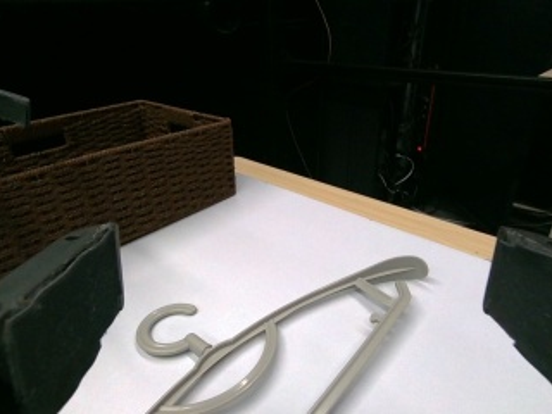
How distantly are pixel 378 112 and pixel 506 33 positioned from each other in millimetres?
478

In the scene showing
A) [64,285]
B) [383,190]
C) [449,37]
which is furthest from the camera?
[383,190]

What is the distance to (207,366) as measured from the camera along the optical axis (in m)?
0.30

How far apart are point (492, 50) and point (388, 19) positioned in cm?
37.2

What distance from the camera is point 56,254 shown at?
7.5 cm

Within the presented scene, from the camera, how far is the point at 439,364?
300 mm

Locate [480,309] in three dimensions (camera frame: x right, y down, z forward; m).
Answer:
(0.189, 0.095, 0.351)

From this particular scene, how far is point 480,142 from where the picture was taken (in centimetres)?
143.8

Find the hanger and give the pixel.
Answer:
(273, 337)

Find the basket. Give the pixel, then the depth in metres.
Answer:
(88, 185), 0.414 metres

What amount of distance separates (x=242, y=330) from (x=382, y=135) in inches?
55.42

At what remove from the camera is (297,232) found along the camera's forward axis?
48.5cm

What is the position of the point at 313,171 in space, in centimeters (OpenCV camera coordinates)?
(17.0, -16.3, 173.5)

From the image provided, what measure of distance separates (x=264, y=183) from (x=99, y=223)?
27.1cm

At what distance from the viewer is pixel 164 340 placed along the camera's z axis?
334 millimetres

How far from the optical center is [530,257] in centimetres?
8.1

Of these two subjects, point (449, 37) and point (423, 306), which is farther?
point (449, 37)

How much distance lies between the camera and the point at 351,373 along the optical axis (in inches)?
11.36

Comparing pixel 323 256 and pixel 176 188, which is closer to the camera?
pixel 323 256
